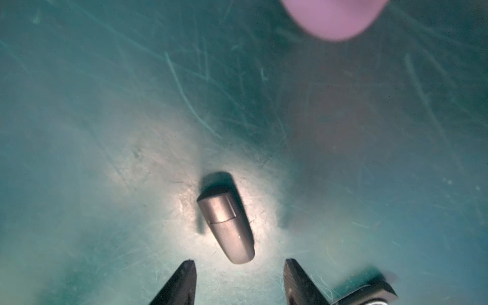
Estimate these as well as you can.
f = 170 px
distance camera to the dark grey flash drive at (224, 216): 4 inches.
